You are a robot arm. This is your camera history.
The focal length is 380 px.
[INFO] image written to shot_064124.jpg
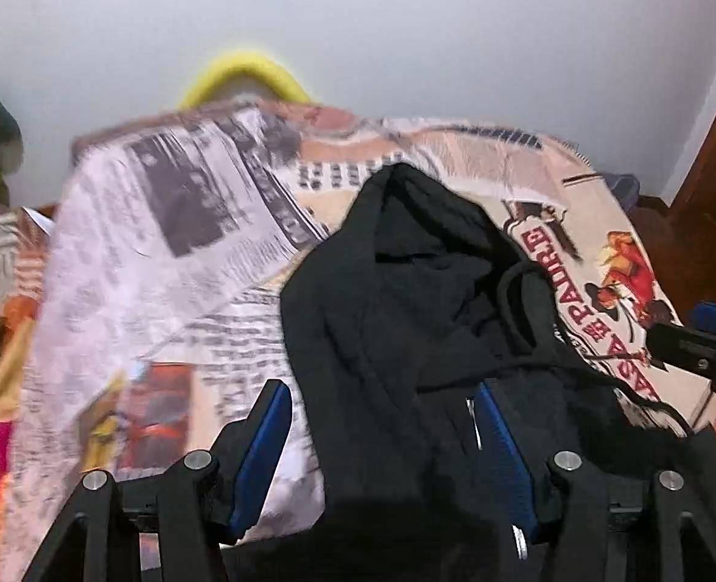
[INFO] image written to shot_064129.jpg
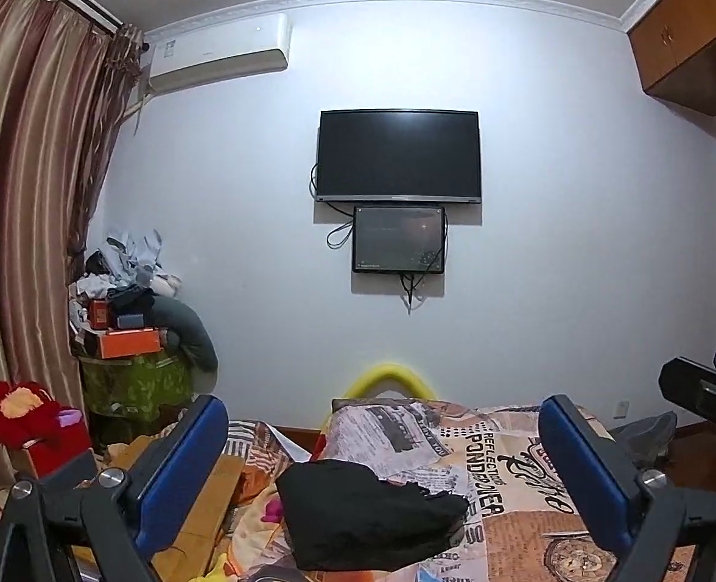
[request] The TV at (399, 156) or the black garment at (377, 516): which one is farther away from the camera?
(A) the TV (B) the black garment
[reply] (A)
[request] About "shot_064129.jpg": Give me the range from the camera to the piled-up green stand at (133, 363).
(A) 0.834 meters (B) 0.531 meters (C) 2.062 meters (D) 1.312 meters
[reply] (D)
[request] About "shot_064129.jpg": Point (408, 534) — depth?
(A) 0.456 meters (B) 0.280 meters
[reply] (A)
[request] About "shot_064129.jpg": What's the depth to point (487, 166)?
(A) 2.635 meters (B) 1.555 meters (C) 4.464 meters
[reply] (B)
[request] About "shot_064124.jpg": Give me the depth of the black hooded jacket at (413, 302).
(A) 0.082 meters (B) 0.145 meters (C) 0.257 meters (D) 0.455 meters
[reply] (C)
